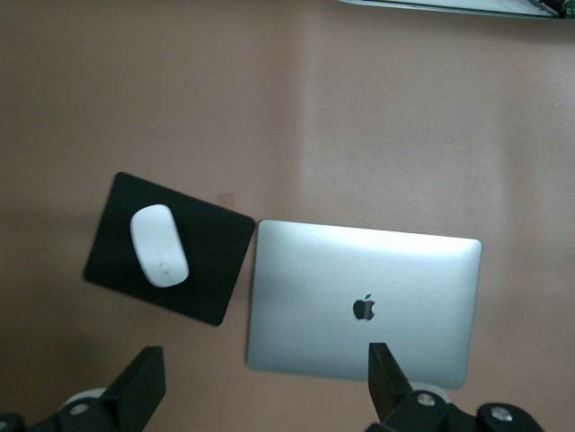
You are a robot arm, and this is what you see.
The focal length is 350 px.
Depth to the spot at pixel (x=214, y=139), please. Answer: That's 0.472 m.
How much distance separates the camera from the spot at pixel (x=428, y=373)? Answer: Maybe 0.480 m.
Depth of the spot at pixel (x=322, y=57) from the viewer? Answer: The depth is 0.463 m.
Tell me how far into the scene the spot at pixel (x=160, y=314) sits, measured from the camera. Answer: Looks like 0.488 m.
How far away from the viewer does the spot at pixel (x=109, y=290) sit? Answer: Roughly 0.487 m from the viewpoint.
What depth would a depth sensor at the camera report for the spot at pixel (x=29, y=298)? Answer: That's 0.490 m.
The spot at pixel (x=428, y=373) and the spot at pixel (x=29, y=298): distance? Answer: Somewhere around 0.571 m.
